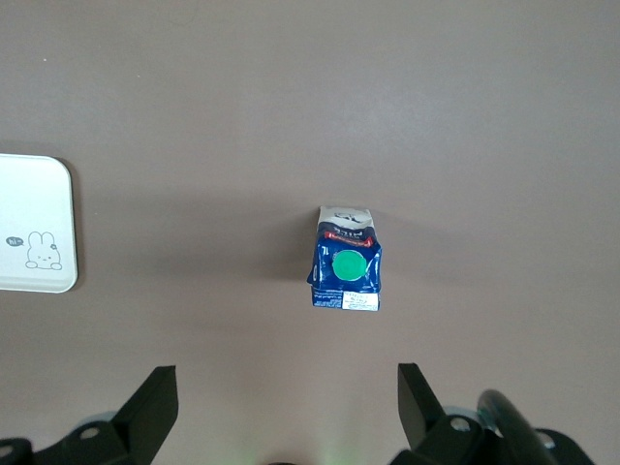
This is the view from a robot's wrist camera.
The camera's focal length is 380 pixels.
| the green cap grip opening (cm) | 3.5 |
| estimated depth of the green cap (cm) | 38.6 |
